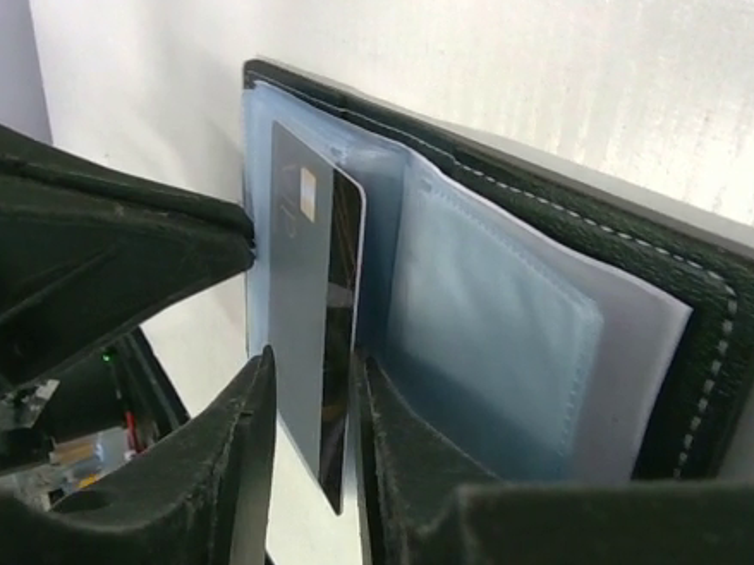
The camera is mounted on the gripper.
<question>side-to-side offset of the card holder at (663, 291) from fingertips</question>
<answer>Right 1.9 inches</answer>
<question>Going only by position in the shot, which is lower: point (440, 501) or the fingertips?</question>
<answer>Point (440, 501)</answer>
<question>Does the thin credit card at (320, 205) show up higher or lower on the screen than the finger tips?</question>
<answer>Higher</answer>
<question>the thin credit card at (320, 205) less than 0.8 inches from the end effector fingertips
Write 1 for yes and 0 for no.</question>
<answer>0</answer>
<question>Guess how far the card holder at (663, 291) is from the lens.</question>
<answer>3.5 inches</answer>
